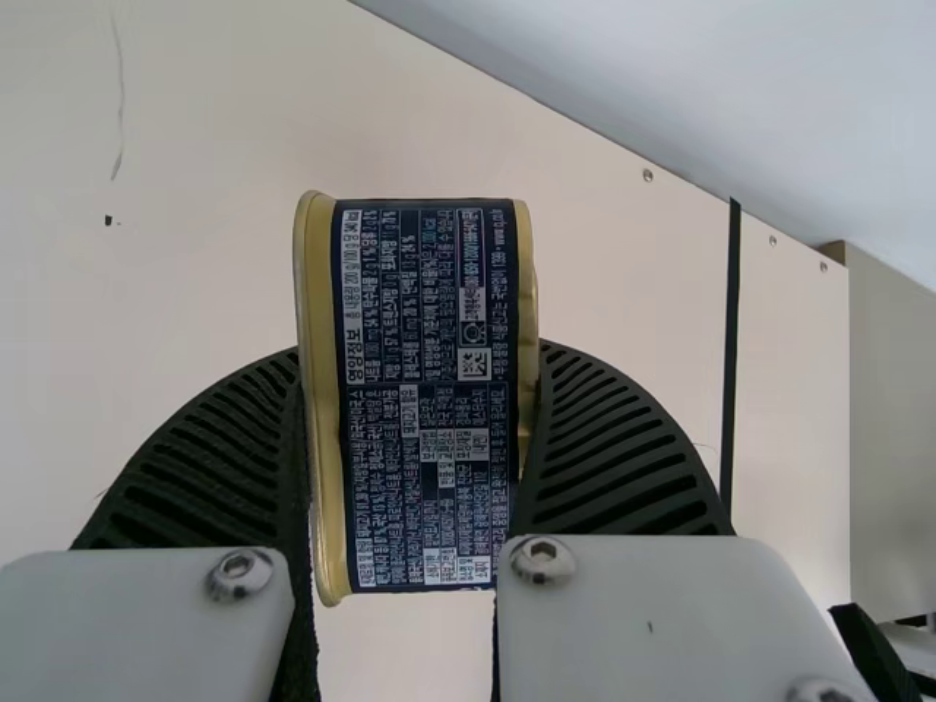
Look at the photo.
<question>Tell me how long the can at (424,395) is, end to end. Report lengths in cm. No need to be exact.</question>
<answer>Best guess, 8 centimetres.</answer>
<question>Measure the width of the can at (424,395) from the image. Report lengths in cm. No need to be exact.</question>
<answer>Something like 5 centimetres.</answer>
<question>what is distance of the can at (424,395) to the camera
Report lengths in cm. No need to be exact.</question>
<answer>The camera is 11 centimetres from the can at (424,395).</answer>
